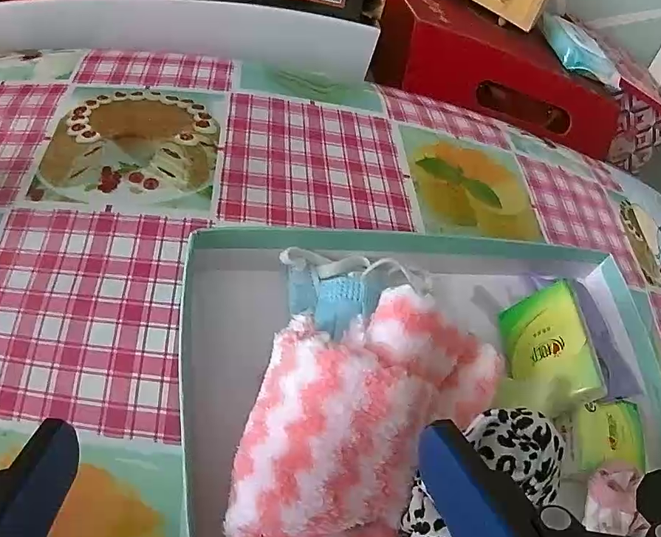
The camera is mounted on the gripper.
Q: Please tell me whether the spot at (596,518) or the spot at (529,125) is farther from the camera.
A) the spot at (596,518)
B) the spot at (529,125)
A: B
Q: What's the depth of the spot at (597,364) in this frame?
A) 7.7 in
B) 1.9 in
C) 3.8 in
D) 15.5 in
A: A
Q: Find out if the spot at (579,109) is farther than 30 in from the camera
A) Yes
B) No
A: B
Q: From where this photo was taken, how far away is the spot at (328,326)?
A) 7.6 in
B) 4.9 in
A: A
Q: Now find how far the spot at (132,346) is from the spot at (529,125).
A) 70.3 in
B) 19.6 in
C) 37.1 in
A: B
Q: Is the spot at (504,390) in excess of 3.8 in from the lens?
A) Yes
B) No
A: A
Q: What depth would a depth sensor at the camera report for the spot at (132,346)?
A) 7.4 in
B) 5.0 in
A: A
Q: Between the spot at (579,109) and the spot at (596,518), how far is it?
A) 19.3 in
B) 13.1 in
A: A
